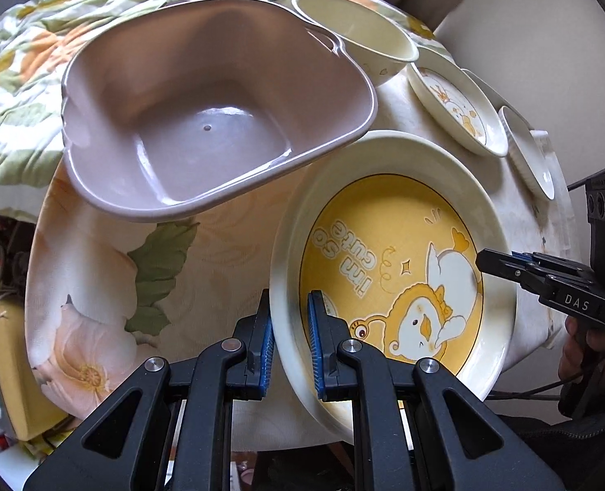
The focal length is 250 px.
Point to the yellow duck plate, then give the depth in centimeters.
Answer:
[392, 270], 15.0 centimeters

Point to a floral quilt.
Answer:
[9,83]

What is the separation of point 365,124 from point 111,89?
0.491ft

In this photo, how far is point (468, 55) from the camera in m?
0.711

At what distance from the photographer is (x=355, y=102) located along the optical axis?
4.34 inches

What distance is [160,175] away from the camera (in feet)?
0.402

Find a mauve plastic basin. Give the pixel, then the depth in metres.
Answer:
[212,116], 0.141 metres

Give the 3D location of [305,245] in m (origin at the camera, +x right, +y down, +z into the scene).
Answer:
(0.002, 0.000, 0.133)

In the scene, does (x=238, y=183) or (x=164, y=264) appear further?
(x=164, y=264)

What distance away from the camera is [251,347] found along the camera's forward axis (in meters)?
0.081

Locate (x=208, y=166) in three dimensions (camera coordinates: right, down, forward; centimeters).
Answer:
(-5.3, -4.5, 13.3)

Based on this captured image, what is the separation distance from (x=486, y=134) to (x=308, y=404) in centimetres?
37.2

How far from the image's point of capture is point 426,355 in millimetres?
143

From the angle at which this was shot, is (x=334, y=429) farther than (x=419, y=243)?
No

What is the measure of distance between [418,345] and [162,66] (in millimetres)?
250

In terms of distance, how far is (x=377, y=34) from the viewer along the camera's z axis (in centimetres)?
17.2

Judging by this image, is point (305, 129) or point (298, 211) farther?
point (305, 129)

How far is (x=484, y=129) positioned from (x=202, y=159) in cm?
35.8

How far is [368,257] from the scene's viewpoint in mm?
147

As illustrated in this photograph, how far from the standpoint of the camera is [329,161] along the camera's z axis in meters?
0.122
